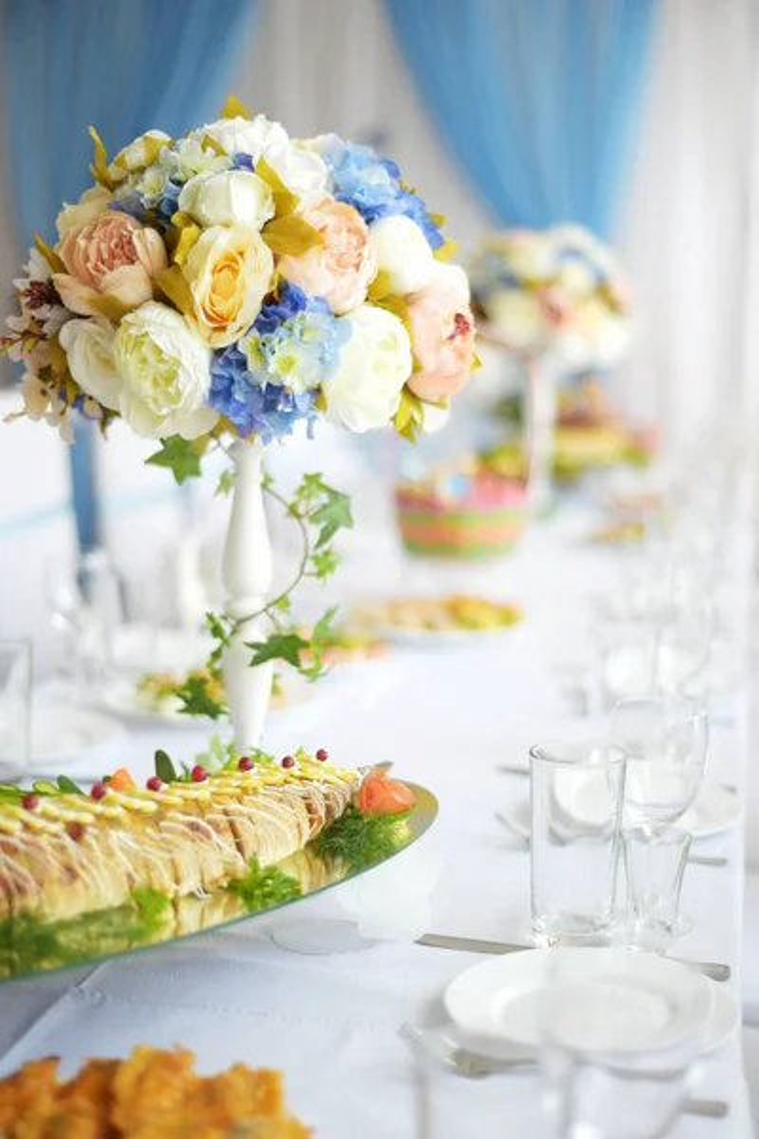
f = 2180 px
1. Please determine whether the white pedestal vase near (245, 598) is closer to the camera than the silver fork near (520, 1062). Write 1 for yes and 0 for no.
0
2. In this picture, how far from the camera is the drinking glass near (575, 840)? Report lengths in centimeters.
143 centimetres
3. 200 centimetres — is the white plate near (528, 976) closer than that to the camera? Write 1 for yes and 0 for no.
1
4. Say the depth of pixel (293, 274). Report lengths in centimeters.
157 centimetres
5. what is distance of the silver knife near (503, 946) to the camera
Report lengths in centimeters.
147 centimetres
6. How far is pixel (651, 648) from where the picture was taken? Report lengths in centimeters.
203 centimetres
